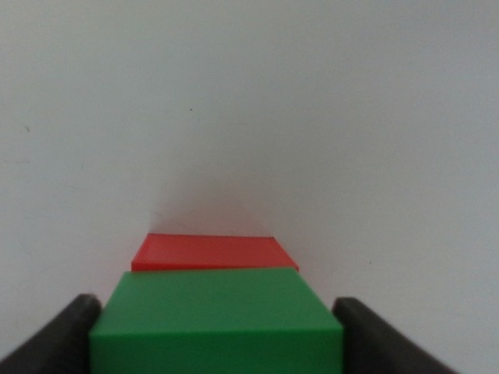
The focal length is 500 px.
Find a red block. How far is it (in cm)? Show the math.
Pixel: (169, 252)
Edge pixels: (137, 252), (286, 252)
Size in the image = 286 - 137 = 149 px
Real size: about 5.4 cm
Depth = focal length * real size / size in the image = 500 * 5.4 / 149 = 18.1 cm
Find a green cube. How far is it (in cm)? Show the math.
Pixel: (214, 333)
Edge pixels: (91, 333), (342, 333)
Size in the image = 342 - 91 = 251 px
Real size: about 5.3 cm
Depth = focal length * real size / size in the image = 500 * 5.3 / 251 = 10.6 cm
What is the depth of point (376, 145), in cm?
19.0
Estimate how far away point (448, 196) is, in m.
0.192
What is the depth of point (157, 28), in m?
0.187
